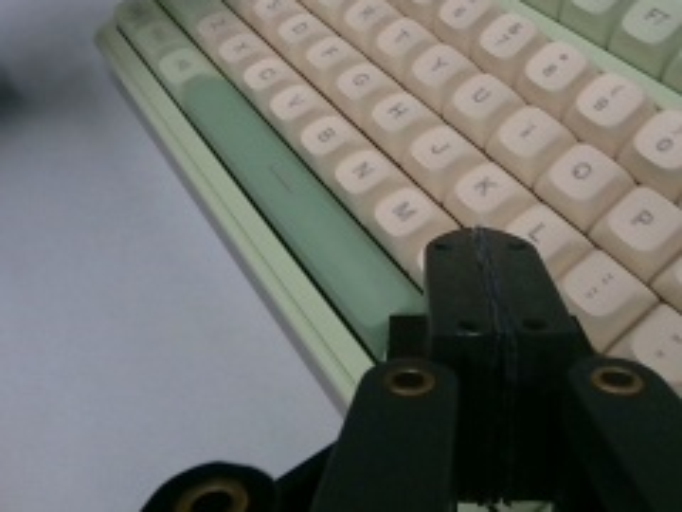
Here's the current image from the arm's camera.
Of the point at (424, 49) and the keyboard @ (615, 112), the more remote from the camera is the point at (424, 49).
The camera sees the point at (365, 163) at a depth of 16.8 centimetres.
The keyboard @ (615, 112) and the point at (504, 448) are 10.4 centimetres apart.
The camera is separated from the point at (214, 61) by 21.8 centimetres.
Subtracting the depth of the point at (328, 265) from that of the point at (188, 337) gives 3.6 centimetres.
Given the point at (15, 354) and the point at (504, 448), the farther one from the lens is the point at (15, 354).
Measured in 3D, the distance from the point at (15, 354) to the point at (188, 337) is 6.1 centimetres.
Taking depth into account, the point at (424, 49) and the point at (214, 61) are 7.7 centimetres apart.
